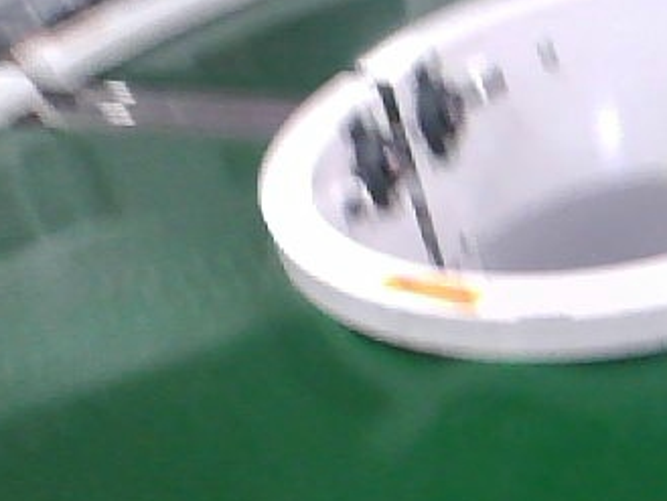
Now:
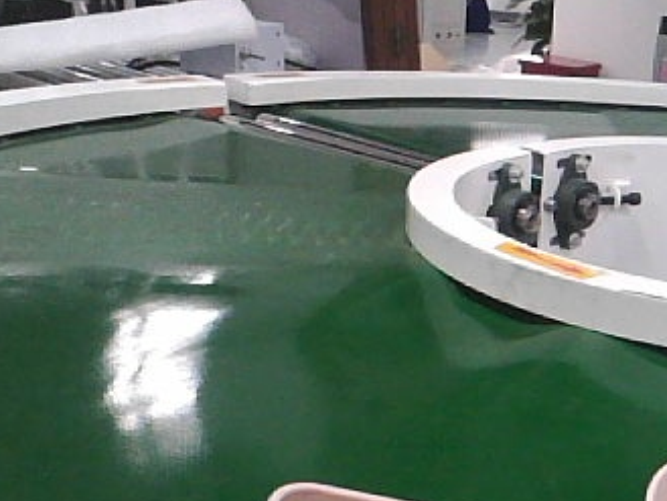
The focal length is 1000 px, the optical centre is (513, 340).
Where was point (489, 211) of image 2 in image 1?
[356, 175]
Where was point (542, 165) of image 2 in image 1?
[393, 98]
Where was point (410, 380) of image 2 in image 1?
[337, 498]
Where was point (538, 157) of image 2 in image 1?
[386, 91]
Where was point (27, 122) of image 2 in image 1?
out of view
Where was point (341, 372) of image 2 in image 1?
out of view
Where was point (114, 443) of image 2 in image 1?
out of view
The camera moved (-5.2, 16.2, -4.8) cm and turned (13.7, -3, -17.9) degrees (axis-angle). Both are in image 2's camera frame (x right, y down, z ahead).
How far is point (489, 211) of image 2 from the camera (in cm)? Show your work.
In image 1: (356, 175)
Lens distortion: small
Corrected for the turn = (356, 175) rotated by (-13.7, 3, 17.9) degrees = (431, 381)
Disparity in y = 381 - 211 = 170 px
Pixels from centre = 381 - 340 = 41 px
Depth = (focal length * move down - pixels from centre * move ahead) / disparity = (1000 * 16.2 - 41 * (-4.8)) / 170 = (16200 - (-196.8)) / 170 = 16396.8 / 170 = 96.5 cm
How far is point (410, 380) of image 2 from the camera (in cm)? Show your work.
In image 1: (337, 498)
Lens distortion: small
Corrected for the turn = (337, 498) rotated by (-13.7, 3, 17.9) degrees = (300, 692)
Disparity in y = 692 - 380 = 312 px
Pixels from centre = 692 - 340 = 352 px
Depth = (focal length * move down - pixels from centre * move ahead) / disparity = (1000 * 16.2 - 352 * (-4.8)) / 312 = (16200 - (-1689.6)) / 312 = 17889.6 / 312 = 57.3 cm
